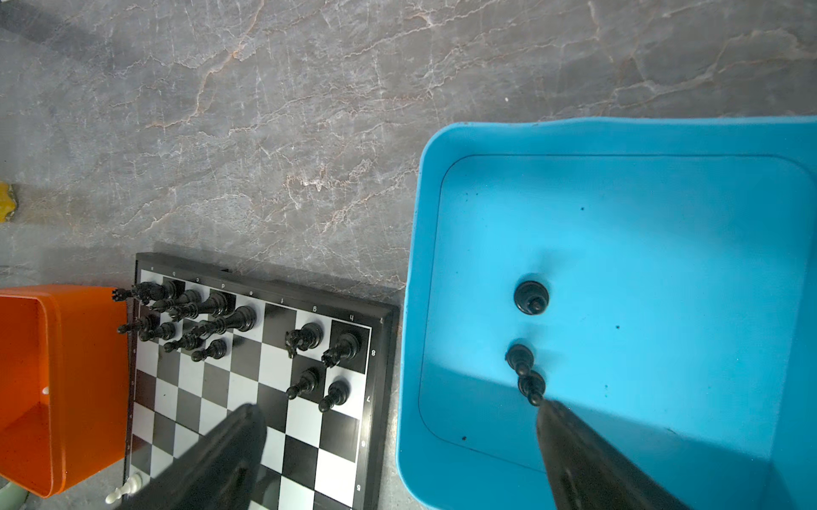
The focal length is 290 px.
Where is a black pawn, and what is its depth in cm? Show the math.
Pixel: (336, 397)
Edges: (326, 411), (345, 382)
Span in the image = √((345 - 326)² + (411 - 382)²) = 35 px
Actual span ≈ 2.3 cm
Distance from the camera = focal length × actual span / span in the image = 290 × 2.3 / 35 = 19.1 cm
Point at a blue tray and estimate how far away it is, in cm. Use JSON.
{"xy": [656, 218], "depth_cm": 15.7}
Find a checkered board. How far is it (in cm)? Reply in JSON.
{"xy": [321, 457], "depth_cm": 21.7}
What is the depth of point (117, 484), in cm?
33.1
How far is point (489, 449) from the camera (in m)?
0.187
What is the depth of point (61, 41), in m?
0.353
